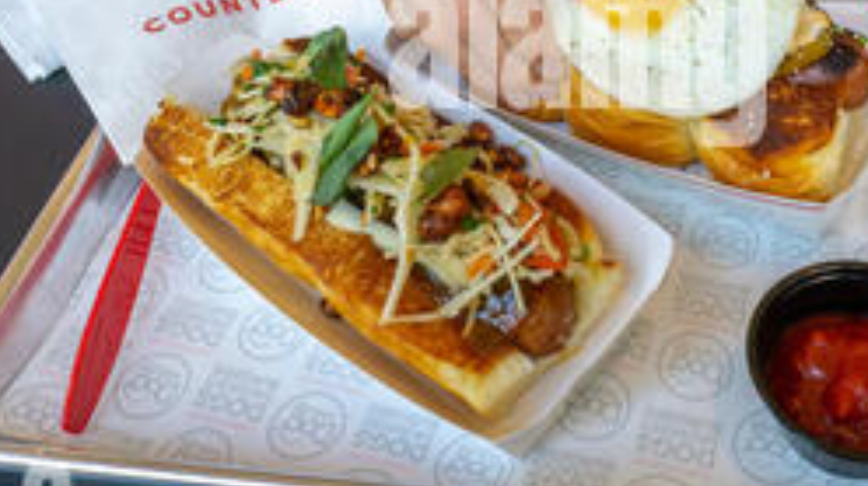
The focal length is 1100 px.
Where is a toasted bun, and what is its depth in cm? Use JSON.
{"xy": [365, 267], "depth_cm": 31.9}
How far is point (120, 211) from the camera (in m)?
0.352
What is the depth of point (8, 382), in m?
0.308
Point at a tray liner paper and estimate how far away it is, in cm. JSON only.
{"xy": [589, 449], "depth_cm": 28.8}
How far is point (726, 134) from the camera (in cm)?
33.8
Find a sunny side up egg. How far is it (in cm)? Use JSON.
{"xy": [663, 15], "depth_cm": 33.5}
